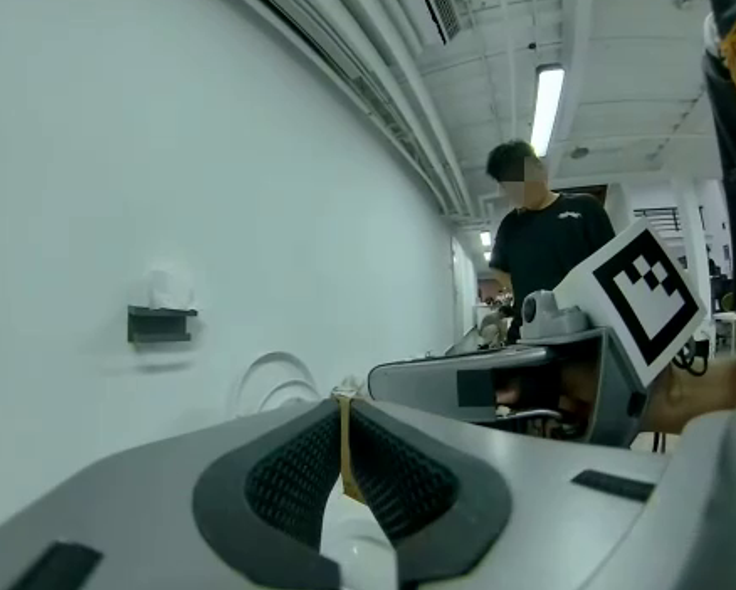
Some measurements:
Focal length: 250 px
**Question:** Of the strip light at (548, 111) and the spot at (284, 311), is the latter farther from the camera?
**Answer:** Nope.

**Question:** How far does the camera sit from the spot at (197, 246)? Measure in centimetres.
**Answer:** 65.5 cm.

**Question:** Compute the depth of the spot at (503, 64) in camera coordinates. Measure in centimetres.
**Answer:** 144.1 cm.

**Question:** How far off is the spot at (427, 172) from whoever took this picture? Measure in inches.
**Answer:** 103.0 in.

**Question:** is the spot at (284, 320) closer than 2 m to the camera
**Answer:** Yep.

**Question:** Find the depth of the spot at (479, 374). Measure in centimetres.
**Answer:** 11.1 cm.

